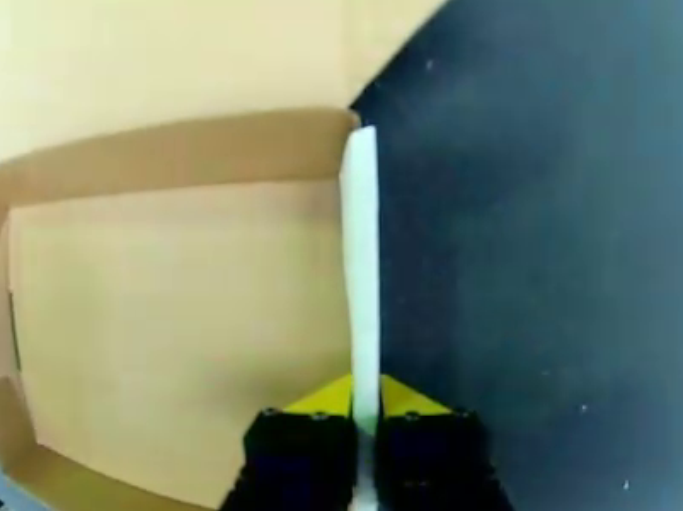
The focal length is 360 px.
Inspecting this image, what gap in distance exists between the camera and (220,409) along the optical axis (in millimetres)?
121

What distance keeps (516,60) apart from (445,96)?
37 millimetres

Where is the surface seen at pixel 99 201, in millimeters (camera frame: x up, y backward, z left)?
(21, -125, 103)

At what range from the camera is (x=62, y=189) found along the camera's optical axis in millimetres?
113

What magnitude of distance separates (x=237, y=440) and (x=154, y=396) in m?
0.039

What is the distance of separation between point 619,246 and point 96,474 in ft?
0.831

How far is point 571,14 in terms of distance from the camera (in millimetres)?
109

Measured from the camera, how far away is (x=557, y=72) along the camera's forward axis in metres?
0.110

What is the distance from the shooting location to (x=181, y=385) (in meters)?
0.122

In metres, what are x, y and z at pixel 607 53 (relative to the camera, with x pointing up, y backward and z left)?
(0.090, -0.107, -0.118)

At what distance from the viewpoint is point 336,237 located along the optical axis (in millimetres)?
117

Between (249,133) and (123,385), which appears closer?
(249,133)

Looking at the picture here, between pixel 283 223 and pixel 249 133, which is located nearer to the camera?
pixel 249 133

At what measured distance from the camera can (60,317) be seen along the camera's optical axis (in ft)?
0.420

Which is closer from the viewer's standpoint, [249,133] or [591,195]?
[249,133]

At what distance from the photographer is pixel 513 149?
11.1 cm

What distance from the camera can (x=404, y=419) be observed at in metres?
0.075

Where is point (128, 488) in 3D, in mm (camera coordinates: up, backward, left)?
(-110, -119, 101)

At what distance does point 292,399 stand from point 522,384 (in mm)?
81

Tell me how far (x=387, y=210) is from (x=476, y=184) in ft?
0.103

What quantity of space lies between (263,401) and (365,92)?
4.55 inches
